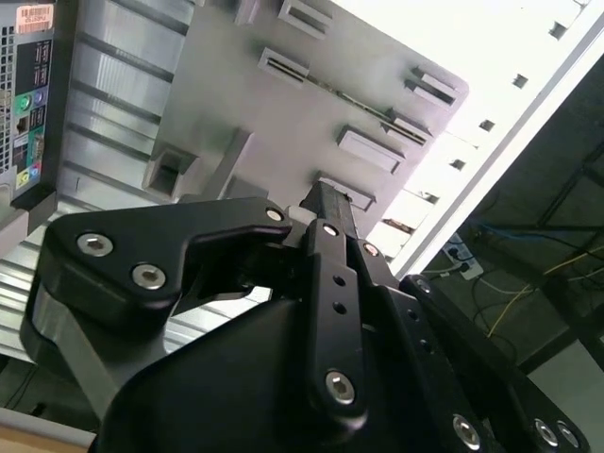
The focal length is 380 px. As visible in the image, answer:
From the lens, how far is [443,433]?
0.064m

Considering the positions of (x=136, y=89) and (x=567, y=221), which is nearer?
(x=136, y=89)

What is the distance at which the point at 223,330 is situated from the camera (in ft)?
0.247

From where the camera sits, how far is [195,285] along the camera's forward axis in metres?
0.103

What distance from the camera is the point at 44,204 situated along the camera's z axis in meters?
0.336

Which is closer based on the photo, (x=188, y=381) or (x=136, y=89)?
(x=188, y=381)

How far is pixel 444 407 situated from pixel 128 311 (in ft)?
0.203

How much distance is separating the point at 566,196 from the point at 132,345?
4.836 ft

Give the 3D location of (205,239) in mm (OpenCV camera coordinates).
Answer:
(-24, 4, 94)

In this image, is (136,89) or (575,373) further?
(575,373)

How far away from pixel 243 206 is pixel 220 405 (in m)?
0.064

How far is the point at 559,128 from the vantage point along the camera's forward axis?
1113mm

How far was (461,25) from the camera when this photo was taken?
0.908 feet

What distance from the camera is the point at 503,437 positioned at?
85 mm

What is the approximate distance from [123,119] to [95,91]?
0.030 meters

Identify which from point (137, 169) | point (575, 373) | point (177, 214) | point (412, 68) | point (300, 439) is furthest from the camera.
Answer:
point (575, 373)

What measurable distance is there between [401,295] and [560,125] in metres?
1.292

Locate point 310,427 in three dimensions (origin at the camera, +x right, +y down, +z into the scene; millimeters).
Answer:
(2, 34, 62)

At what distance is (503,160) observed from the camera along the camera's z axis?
33.1cm

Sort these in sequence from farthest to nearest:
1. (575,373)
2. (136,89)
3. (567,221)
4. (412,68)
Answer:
(575,373) > (567,221) > (136,89) > (412,68)

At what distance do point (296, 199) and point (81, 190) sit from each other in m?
0.213

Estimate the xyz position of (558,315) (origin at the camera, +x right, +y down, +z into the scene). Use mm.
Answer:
(1066, 381, 1531)

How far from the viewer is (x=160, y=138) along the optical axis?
32.8 cm
